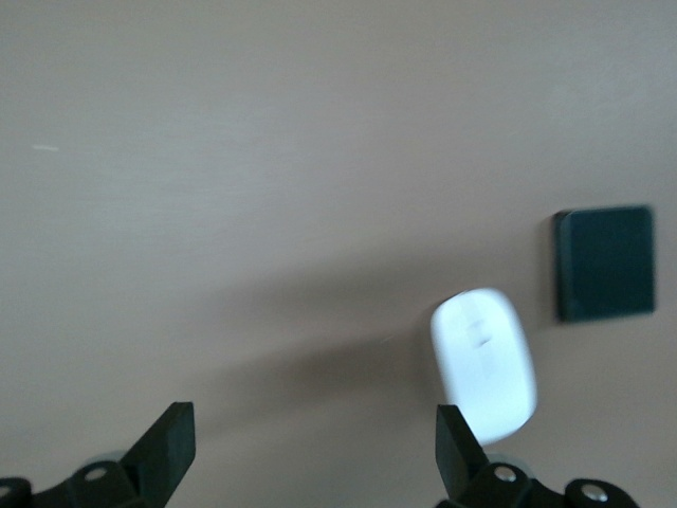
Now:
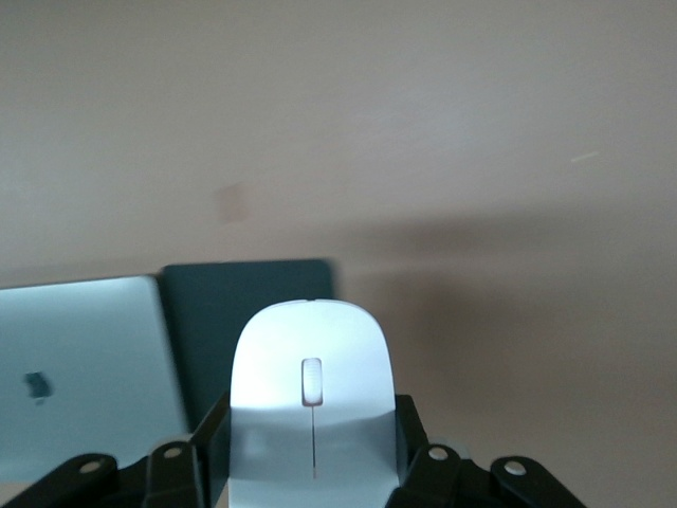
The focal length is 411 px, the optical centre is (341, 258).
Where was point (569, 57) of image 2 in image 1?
out of view
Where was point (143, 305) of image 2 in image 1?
out of view
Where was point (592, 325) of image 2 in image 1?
[71, 340]
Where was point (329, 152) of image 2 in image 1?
out of view
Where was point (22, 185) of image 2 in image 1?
out of view
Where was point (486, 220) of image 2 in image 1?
out of view
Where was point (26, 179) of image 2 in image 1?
out of view
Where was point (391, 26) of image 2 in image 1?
out of view
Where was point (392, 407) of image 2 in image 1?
on the gripper
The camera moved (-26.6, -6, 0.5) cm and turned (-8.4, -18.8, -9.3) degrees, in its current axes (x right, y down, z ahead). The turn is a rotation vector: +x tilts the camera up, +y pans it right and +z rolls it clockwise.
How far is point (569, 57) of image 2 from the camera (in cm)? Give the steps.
In image 1: out of view, so can't triangulate
Depth ≈ 26.2 cm
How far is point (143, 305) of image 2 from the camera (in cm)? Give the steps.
In image 1: out of view, so can't triangulate
Depth ≈ 36.3 cm
